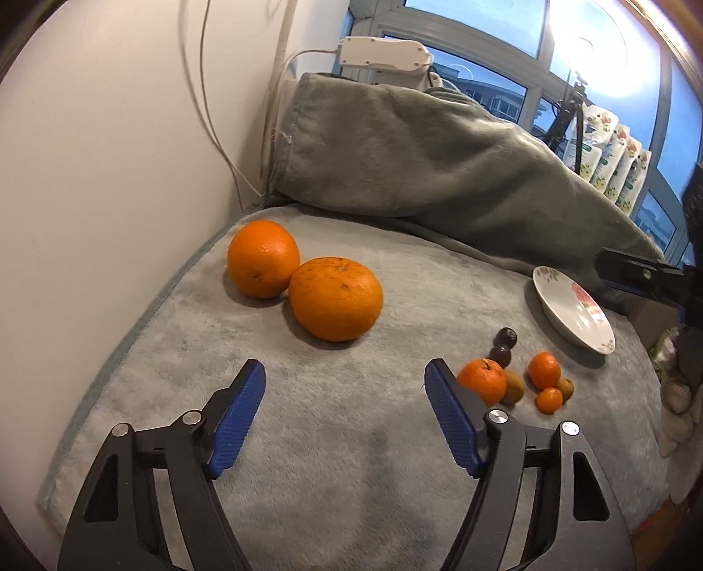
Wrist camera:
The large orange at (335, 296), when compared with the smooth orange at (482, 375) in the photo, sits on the left.
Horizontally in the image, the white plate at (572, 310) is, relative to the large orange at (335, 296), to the right.
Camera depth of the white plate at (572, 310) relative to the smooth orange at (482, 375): farther.
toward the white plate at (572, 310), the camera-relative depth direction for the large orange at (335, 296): farther
